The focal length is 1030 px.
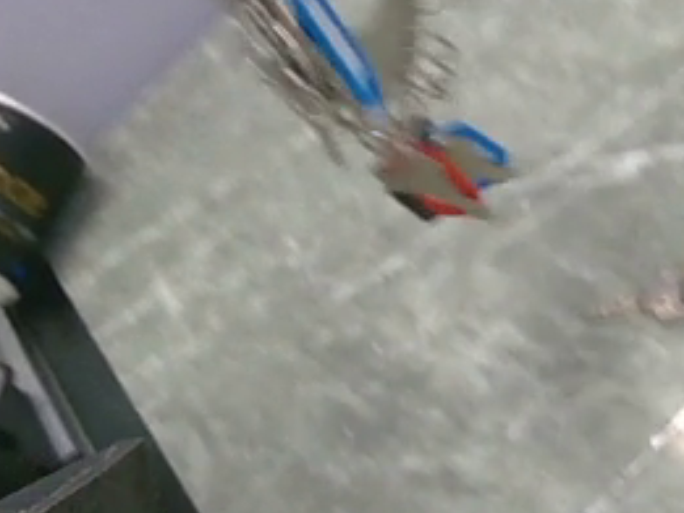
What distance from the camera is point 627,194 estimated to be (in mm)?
461

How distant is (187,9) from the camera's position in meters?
0.797

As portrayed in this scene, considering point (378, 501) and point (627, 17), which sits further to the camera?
point (627, 17)

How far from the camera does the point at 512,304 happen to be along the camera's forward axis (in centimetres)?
46.4

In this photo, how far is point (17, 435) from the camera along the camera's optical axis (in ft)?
2.014

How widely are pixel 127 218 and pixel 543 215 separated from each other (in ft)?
1.025

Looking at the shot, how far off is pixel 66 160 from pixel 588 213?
14.98 inches

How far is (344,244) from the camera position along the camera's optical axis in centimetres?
55.5

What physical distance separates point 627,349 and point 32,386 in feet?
1.265

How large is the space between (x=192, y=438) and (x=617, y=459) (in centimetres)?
23.7

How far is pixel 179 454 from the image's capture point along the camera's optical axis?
0.537 metres

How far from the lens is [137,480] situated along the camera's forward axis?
14.4 cm

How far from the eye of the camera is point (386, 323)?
19.80 inches

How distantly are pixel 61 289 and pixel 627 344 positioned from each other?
0.405 meters

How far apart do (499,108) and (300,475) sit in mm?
217

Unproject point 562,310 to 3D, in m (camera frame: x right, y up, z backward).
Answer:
(0.097, -0.024, -0.446)

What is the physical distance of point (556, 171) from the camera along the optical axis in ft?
1.623

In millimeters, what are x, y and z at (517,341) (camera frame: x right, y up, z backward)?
(78, -38, -449)

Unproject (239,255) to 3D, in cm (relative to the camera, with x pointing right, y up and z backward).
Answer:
(-5.6, 0.0, -60.2)
